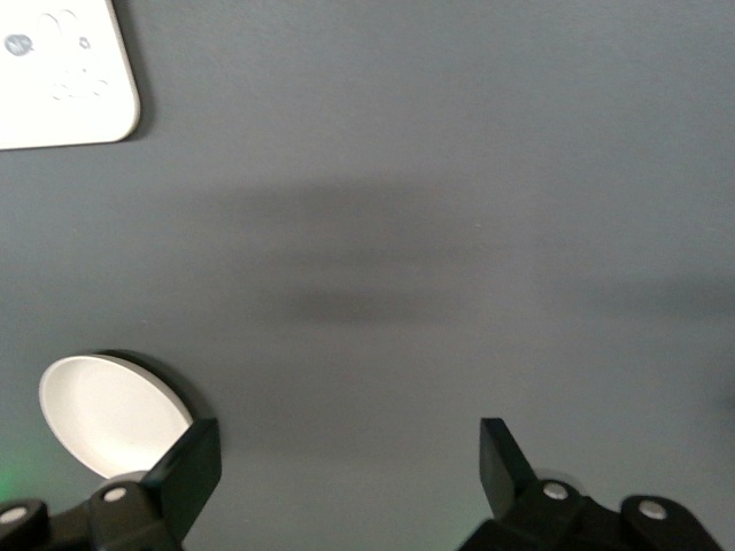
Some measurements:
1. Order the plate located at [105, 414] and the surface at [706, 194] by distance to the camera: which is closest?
the surface at [706, 194]
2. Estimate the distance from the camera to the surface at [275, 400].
~18 inches
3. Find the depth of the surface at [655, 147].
~12 inches
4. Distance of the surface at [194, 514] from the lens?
~5 inches
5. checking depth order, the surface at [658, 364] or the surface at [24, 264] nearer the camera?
the surface at [658, 364]
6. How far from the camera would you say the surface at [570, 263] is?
~13 inches
